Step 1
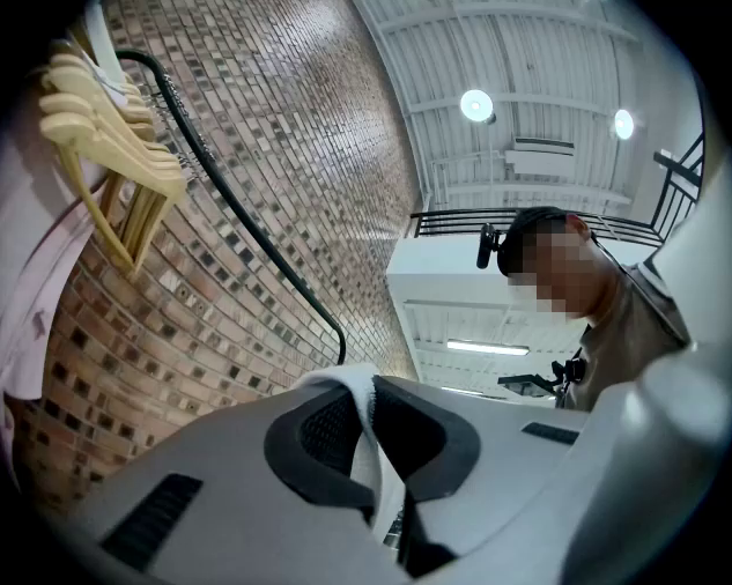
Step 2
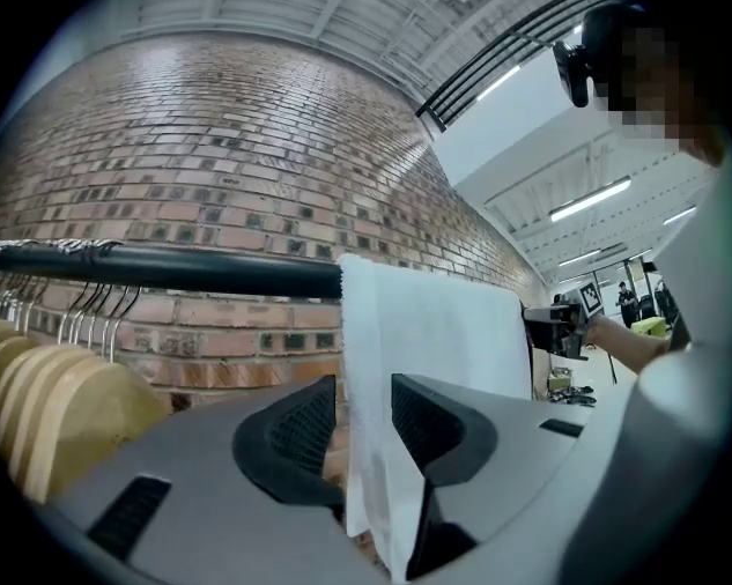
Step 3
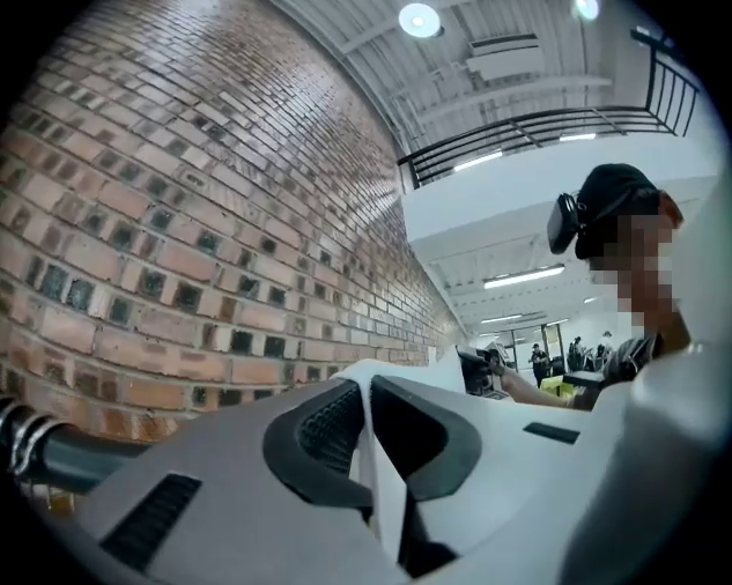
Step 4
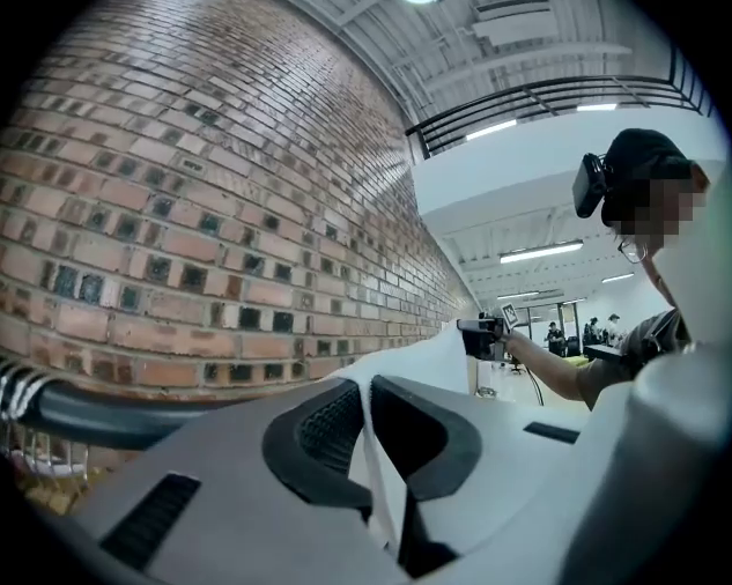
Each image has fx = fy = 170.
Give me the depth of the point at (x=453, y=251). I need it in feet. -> 8.9
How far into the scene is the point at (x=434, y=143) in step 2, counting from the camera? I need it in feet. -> 4.2
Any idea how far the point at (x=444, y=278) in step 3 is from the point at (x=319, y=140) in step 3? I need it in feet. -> 9.4
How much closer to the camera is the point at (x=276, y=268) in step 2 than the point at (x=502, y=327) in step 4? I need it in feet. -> 0.9
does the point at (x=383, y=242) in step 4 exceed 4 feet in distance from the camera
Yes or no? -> No.
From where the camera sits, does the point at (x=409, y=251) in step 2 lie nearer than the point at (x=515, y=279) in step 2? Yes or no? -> Yes.
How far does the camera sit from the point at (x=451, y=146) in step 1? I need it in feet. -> 9.8
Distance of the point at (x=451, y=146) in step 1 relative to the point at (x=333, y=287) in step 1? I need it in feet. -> 14.1
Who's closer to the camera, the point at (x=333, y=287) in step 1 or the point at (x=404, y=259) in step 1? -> point at (x=333, y=287) in step 1
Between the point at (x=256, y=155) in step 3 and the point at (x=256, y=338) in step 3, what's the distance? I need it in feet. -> 1.7
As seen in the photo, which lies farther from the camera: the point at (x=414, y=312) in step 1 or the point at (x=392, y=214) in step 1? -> point at (x=414, y=312) in step 1
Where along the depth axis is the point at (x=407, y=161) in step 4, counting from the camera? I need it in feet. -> 4.9
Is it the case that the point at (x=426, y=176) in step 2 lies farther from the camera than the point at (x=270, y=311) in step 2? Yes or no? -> Yes.
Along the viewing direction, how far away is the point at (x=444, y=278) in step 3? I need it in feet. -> 9.8
